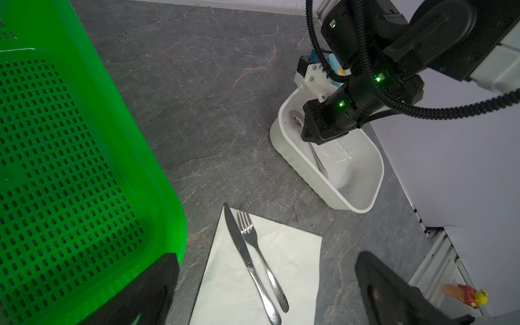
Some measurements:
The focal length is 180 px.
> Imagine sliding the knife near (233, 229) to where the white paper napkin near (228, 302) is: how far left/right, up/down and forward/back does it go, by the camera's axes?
0.3 cm left; 8.7 cm down; 3.1 cm back.
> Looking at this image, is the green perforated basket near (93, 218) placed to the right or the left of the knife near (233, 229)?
Left.
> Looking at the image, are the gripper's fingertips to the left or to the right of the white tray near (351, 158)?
Left.
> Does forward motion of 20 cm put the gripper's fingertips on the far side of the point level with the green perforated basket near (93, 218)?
Yep.
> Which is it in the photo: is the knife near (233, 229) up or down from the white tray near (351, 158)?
Down.
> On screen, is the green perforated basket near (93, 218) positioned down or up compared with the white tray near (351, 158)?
Down.
